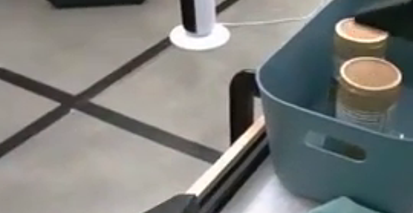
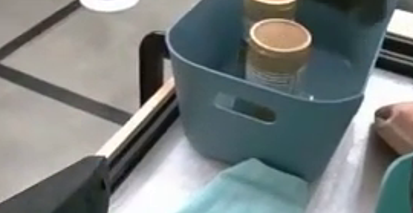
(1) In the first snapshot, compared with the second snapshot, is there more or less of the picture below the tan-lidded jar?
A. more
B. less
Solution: B. less
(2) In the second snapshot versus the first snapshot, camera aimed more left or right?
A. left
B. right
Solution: B. right
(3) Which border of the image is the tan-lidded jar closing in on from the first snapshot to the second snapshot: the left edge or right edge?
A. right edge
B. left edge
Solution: B. left edge
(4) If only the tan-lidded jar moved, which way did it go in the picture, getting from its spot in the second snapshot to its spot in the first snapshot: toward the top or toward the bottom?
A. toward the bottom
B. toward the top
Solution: A. toward the bottom
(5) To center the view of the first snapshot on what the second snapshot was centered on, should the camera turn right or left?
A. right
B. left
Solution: A. right
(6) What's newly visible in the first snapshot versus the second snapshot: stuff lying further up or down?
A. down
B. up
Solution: B. up
